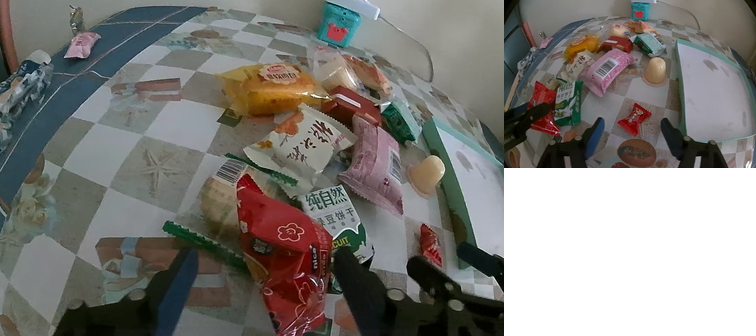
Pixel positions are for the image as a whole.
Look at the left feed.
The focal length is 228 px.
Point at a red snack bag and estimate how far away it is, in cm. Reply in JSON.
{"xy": [287, 253], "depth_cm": 10.1}
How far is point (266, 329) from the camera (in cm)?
12.7
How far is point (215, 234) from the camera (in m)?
0.150
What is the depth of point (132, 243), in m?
0.139
